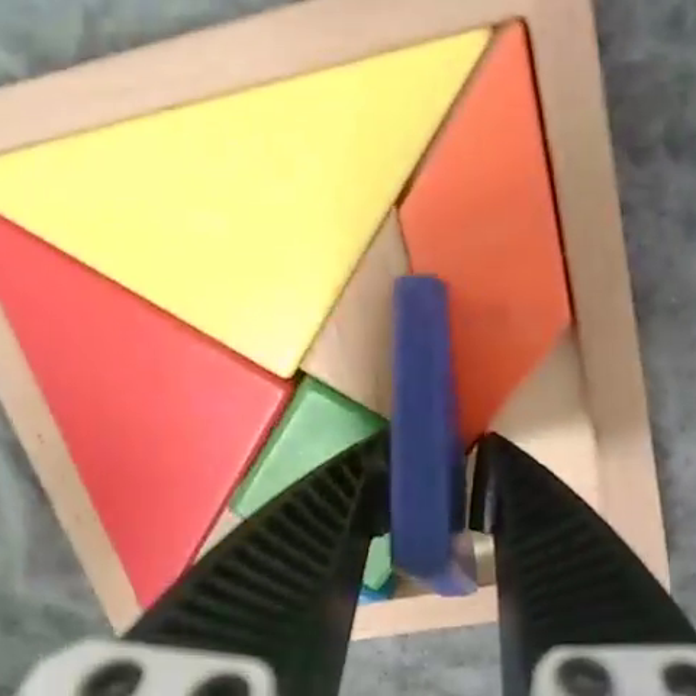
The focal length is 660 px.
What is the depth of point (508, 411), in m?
0.126
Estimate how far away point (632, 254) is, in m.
0.119
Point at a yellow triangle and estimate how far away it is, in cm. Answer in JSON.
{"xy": [237, 202], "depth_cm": 11.4}
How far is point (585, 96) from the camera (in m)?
0.103
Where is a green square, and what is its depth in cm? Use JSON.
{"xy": [305, 442], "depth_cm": 12.6}
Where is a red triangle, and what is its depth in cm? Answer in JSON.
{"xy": [106, 422], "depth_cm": 13.2}
